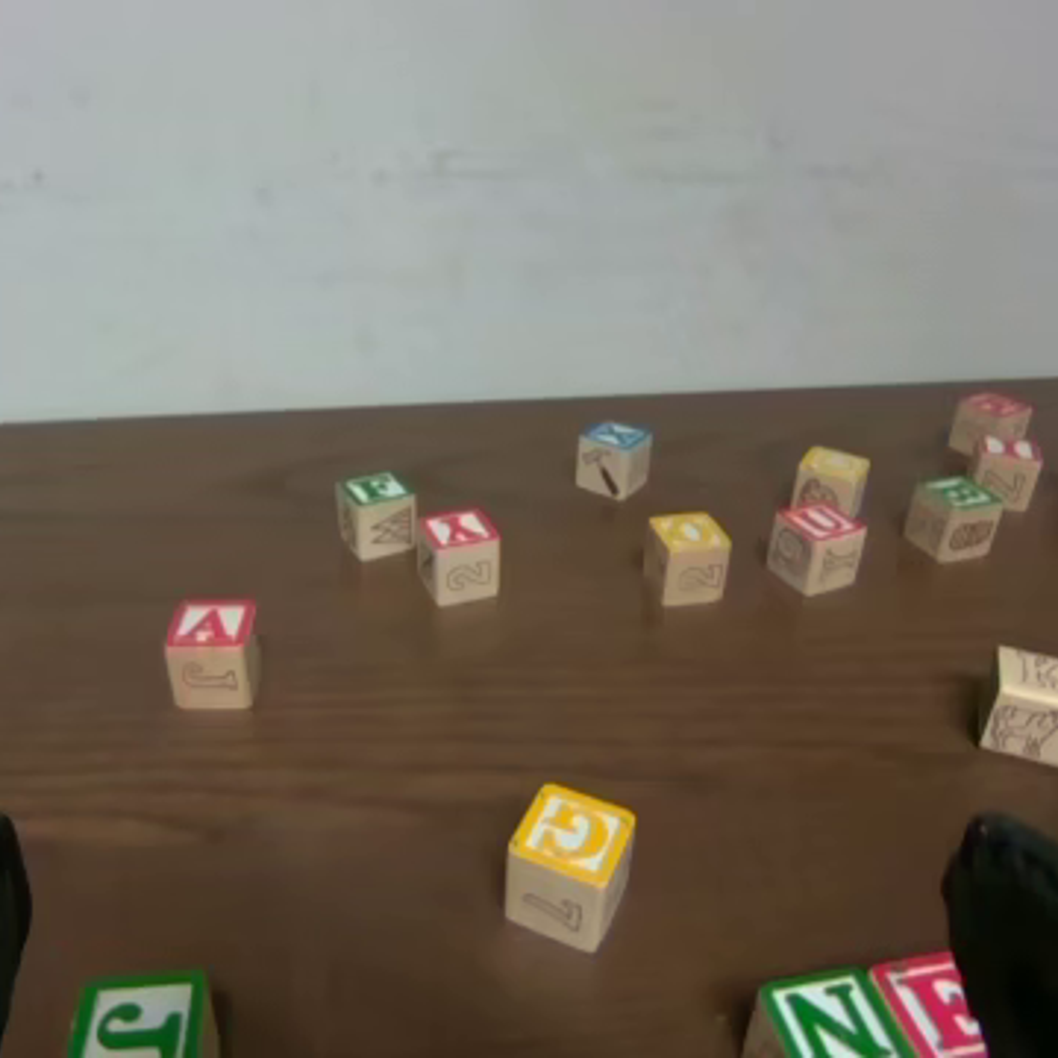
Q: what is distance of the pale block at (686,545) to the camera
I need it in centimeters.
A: It's about 41.8 cm away.
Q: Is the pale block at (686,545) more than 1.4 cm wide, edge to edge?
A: yep
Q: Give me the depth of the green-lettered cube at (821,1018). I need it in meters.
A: I'd say 0.229 m.
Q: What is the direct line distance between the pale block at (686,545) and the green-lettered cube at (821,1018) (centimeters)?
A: 22.0 cm
